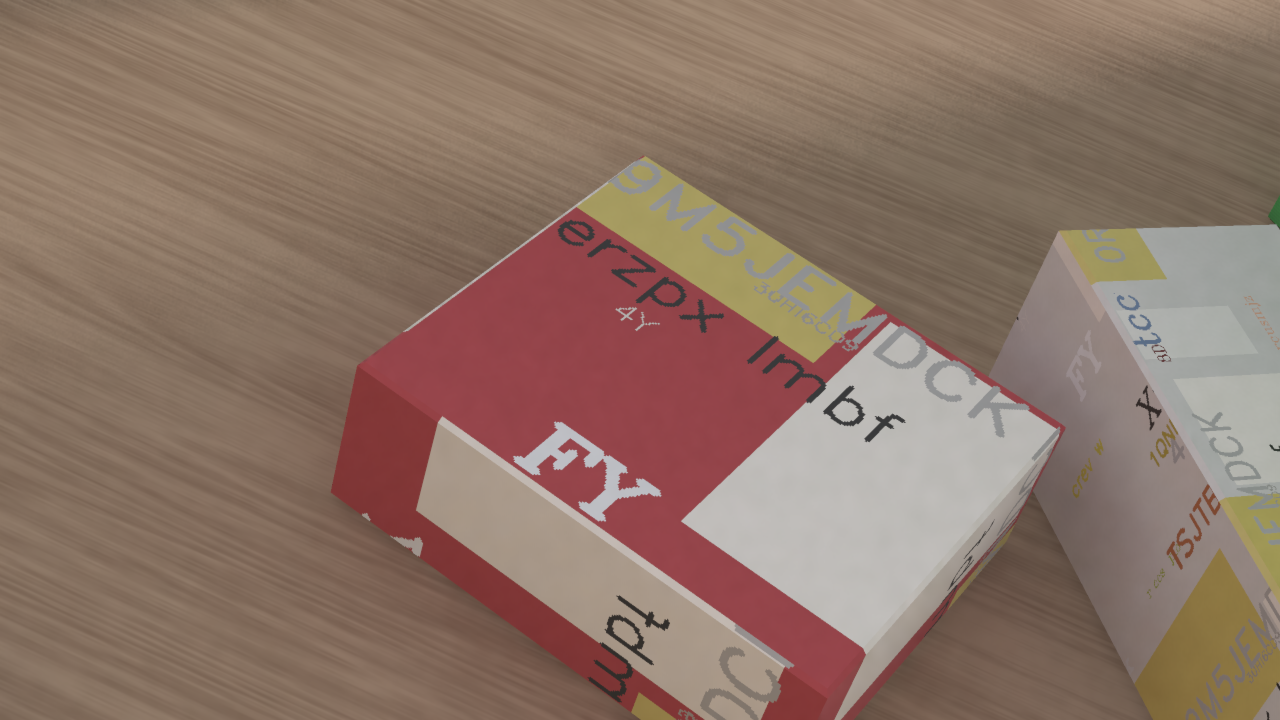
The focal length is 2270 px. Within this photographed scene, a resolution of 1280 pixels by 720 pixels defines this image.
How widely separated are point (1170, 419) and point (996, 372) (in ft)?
0.17

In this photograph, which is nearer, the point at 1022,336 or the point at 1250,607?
the point at 1250,607

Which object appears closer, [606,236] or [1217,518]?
[1217,518]

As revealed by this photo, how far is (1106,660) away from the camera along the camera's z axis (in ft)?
1.20

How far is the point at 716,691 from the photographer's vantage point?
32.0 centimetres

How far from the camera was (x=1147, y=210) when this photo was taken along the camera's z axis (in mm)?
455

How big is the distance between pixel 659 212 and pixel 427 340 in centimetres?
5.3

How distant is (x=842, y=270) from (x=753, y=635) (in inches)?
4.82

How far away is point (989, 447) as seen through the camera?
0.35 metres

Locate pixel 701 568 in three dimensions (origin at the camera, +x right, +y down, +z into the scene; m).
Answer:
(0.009, 0.029, 0.318)

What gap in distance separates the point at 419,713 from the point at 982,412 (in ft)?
0.33

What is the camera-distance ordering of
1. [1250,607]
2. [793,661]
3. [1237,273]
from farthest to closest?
[1237,273]
[1250,607]
[793,661]

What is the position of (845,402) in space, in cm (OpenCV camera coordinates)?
(3.2, 0.7, 34.9)

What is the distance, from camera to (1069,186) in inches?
17.88

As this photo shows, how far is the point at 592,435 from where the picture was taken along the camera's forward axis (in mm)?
332

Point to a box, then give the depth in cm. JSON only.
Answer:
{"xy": [690, 460], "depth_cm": 33.3}

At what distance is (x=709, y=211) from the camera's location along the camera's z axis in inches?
14.74

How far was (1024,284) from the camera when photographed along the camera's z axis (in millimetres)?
429
